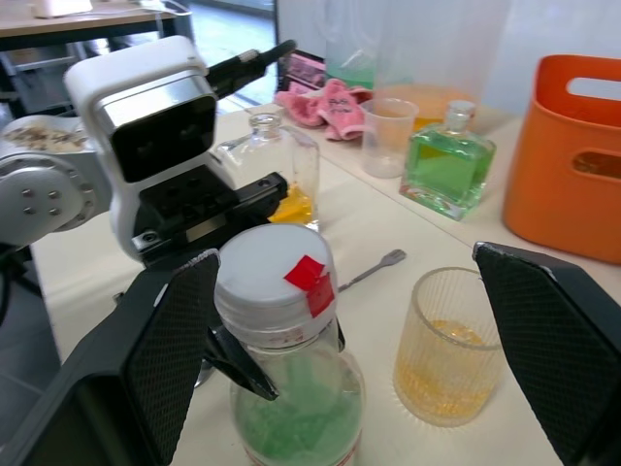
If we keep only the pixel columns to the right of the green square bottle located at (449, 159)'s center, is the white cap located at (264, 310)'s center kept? no
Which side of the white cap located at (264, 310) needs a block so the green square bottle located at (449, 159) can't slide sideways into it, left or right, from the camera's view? right
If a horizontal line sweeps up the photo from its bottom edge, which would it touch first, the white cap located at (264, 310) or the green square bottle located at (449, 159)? the white cap
